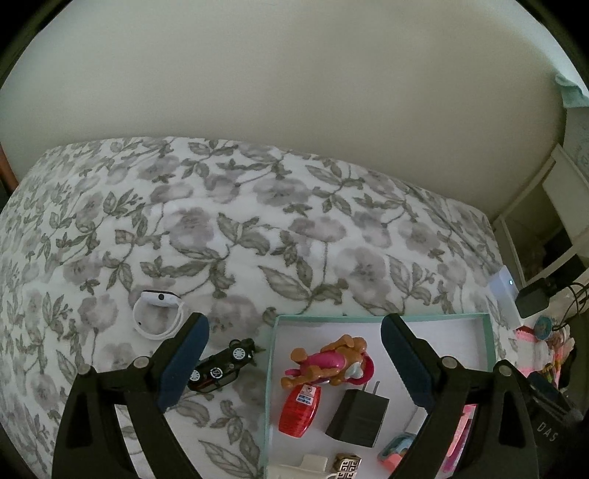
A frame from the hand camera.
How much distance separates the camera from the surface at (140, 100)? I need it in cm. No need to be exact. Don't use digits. twenty-nine centimetres
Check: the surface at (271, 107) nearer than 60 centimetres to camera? yep
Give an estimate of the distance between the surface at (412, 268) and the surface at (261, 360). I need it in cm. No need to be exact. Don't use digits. twenty-one centimetres
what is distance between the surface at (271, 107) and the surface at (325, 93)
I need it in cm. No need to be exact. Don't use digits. nine centimetres
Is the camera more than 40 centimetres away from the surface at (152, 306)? nope
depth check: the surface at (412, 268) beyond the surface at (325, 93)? nope
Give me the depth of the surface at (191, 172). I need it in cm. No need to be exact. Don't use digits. thirty centimetres
